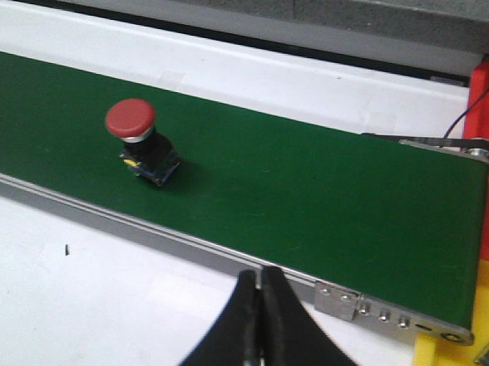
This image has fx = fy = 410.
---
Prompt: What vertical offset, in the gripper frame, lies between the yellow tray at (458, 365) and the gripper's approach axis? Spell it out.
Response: down: eighteen centimetres

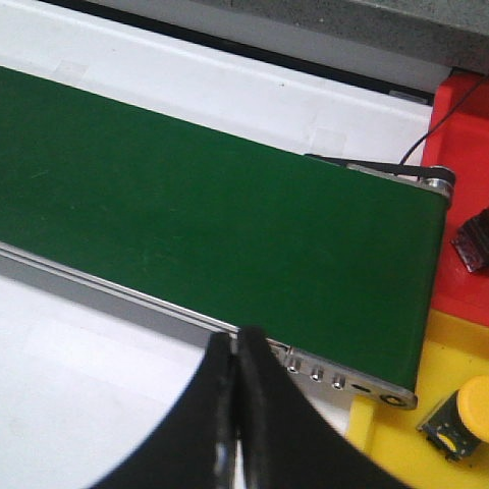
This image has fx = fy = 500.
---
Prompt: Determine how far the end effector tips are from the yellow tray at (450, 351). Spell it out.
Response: thirty-one centimetres

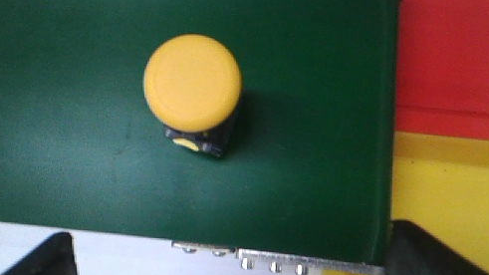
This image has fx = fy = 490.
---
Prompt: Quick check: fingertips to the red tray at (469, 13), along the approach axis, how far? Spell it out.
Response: twenty-five centimetres

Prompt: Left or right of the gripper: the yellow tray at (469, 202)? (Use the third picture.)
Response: right

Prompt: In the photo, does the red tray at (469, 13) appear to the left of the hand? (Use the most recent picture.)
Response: no

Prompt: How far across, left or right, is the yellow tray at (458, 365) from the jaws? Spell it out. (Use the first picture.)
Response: right: sixteen centimetres

